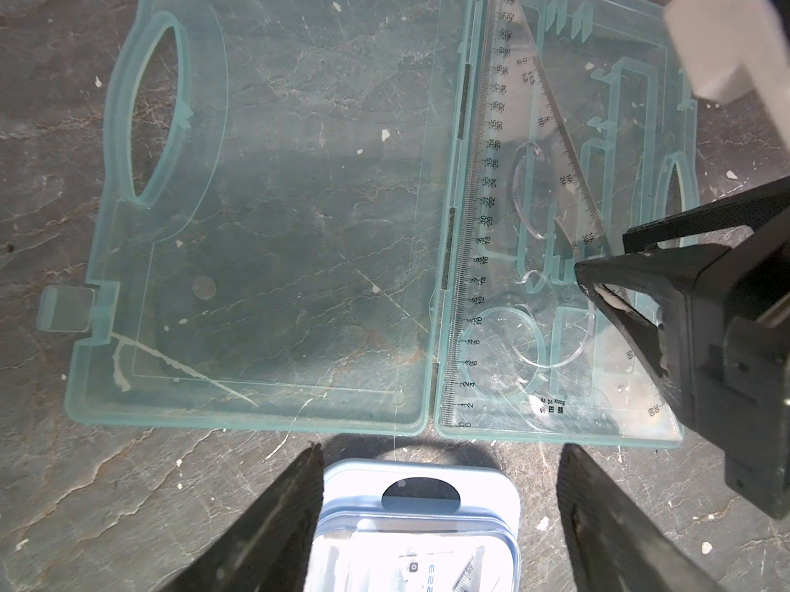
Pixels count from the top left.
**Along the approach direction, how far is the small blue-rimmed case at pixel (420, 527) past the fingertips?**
2.6 centimeters

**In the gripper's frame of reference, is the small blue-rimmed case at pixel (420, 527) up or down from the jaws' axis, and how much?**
7.4 centimeters down

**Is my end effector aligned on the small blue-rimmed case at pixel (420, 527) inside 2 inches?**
No

